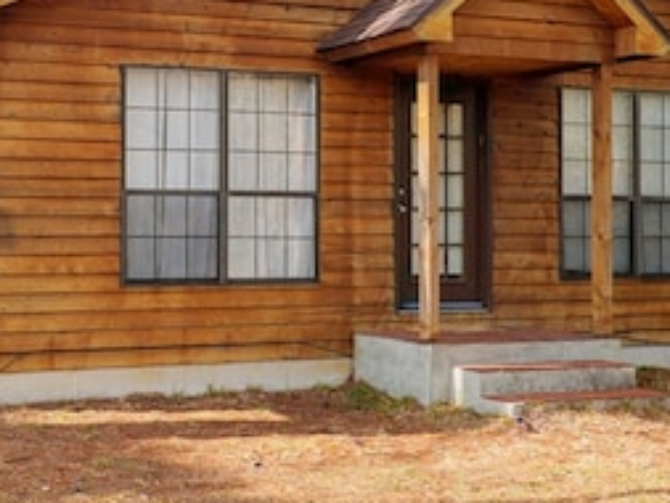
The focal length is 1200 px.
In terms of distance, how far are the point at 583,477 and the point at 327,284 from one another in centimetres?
347

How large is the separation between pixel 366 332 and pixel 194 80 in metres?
2.62

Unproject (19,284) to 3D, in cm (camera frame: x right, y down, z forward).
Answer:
(-247, 26, 921)

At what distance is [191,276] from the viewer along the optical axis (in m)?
9.92

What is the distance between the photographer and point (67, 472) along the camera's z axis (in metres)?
7.06

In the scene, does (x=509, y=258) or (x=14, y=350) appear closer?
(x=14, y=350)

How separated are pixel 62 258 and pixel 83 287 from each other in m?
0.29

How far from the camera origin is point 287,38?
33.4 ft

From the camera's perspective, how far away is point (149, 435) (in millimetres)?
8434

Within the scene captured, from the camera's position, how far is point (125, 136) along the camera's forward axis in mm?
9594

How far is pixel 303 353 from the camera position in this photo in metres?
10.3

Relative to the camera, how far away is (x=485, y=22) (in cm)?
950

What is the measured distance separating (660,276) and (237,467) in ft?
19.2

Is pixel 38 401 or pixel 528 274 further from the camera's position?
pixel 528 274

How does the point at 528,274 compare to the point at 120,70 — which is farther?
the point at 528,274

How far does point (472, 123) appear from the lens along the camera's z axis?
11.1 m

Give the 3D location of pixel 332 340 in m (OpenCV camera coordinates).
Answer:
(-0.04, 0.76, 10.44)

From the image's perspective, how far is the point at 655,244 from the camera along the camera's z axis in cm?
1194

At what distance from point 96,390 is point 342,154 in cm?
291

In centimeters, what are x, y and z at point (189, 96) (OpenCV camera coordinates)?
(-121, -129, 983)

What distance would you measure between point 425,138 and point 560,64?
4.98 ft
